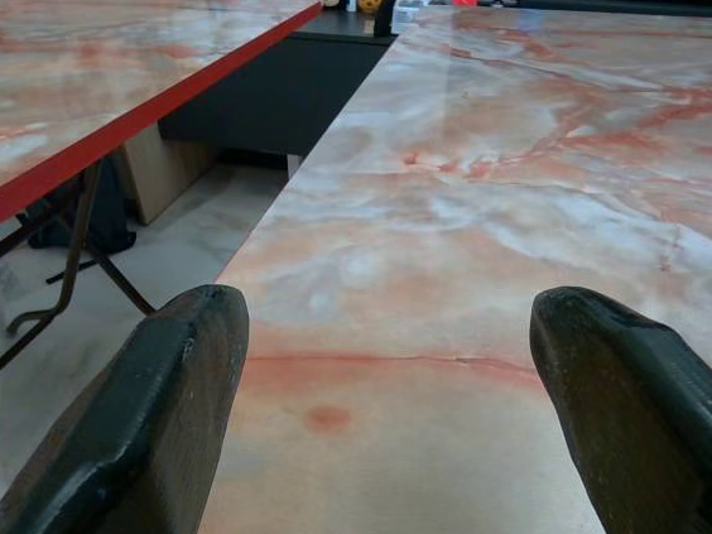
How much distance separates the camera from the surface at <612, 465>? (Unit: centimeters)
7.4 cm
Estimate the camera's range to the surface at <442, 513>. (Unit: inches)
5.3 in
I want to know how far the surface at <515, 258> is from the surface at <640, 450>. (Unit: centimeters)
16.5 cm
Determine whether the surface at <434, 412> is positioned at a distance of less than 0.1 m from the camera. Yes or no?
no
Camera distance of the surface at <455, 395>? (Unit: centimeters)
16.5 cm
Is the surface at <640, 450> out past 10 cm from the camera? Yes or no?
no
